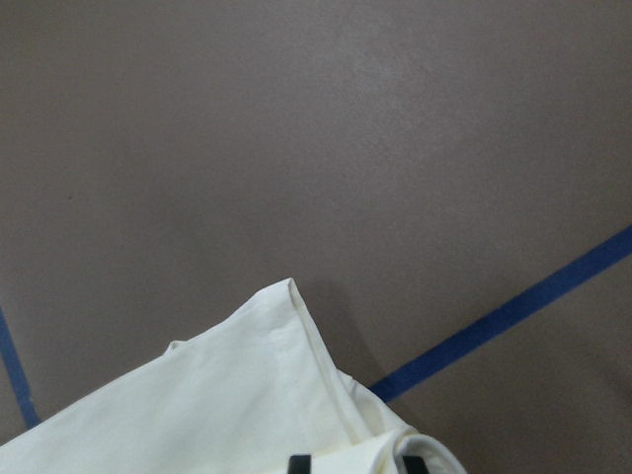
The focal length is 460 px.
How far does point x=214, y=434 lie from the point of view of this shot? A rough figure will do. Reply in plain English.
I'd say 22 cm.

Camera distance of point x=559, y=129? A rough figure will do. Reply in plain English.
Somewhere near 21 cm.

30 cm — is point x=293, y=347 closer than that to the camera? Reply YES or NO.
YES

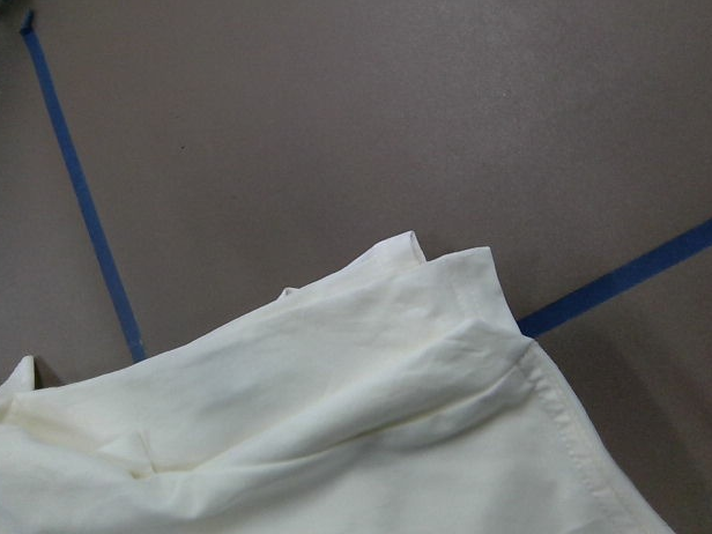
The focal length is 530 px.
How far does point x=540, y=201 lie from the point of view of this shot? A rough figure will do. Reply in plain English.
I'd say 24 cm.

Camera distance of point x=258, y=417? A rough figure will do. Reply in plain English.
Somewhere near 26 cm.

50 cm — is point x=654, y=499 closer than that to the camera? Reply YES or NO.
YES

